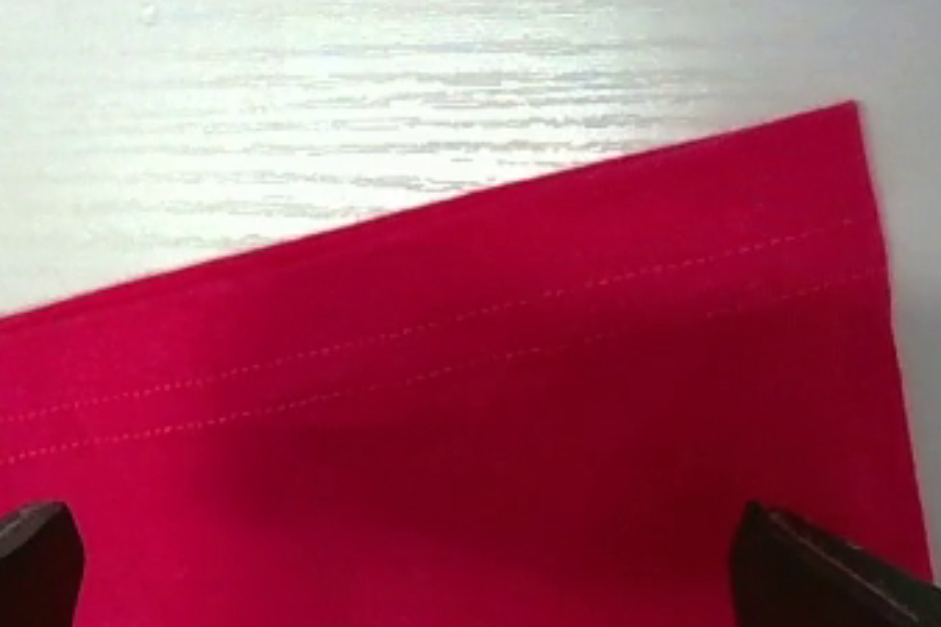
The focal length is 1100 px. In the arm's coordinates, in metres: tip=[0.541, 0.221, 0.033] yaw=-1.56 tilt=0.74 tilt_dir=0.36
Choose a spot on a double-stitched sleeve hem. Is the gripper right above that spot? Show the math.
Double-stitched sleeve hem: at (407, 307)
Spot straight below the gripper: (439, 487)
Offset right in the picture ≈ -0.005 m
Offset up in the picture ≈ 0.028 m
Picture right, in the arm's axes = (cos(yaw), sin(yaw)) = (cos(-1.56), sin(-1.56)) = (0.011, -1.000)
Picture up, in the arm's axes = (-sin(yaw), cos(yaw)) = (1.000, 0.011)
Move = offset right × picture right + offset up × picture up = -0.005 × (0.011, -1.000) + 0.028 × (1.000, 0.011) = (0.028, 0.005) m
Goal = tip + move = (0.541, 0.221) + (0.028, 0.005) = (0.569, 0.226) m
Length of the move = √(0.028² + 0.005²) = 0.028 m
Lined up (within 0.02 m)? 0.028 ≥ 0.02, so no
